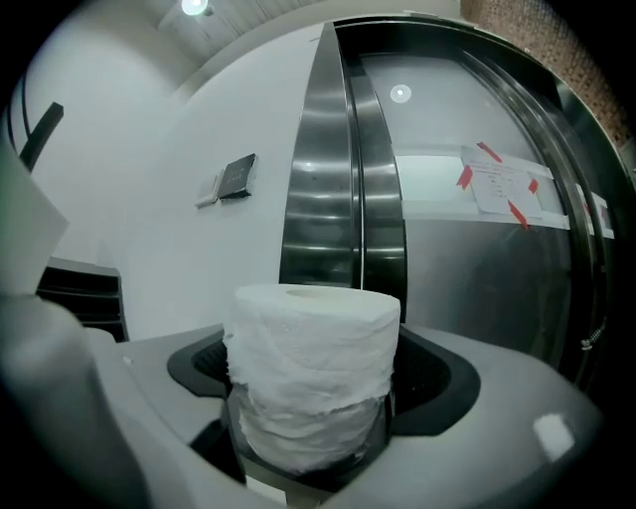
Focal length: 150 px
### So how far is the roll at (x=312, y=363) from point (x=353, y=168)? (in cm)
17.7 centimetres.

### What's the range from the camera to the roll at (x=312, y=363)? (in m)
0.047 metres.

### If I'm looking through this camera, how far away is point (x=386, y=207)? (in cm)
34.7 centimetres.

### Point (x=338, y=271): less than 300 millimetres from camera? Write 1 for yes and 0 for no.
1

